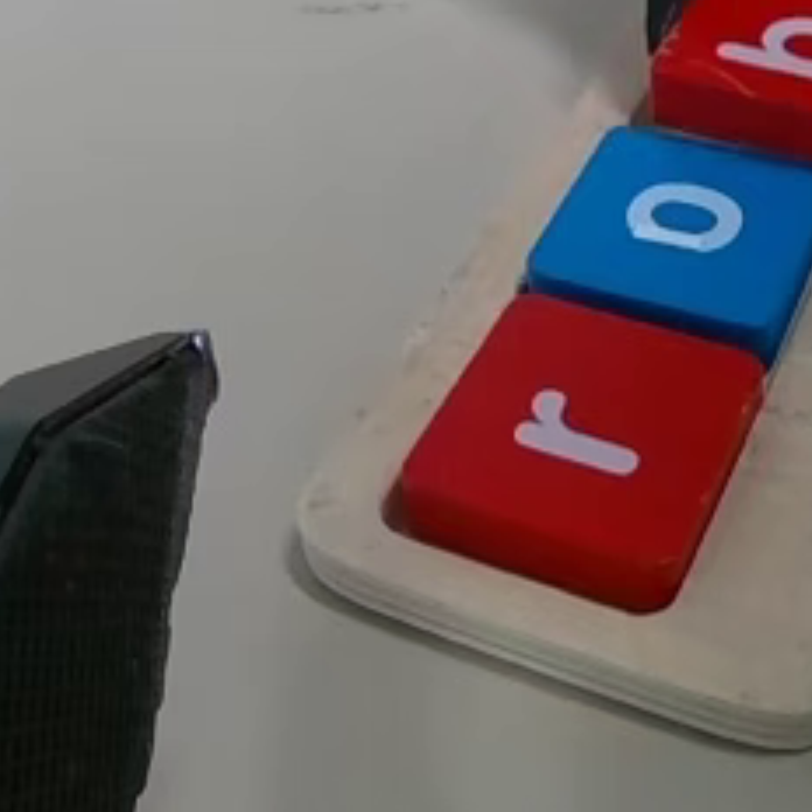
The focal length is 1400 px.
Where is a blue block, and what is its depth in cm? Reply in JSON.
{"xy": [684, 232], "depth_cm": 14.9}
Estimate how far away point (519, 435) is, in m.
0.129
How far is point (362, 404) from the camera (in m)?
0.140
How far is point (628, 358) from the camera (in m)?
0.136
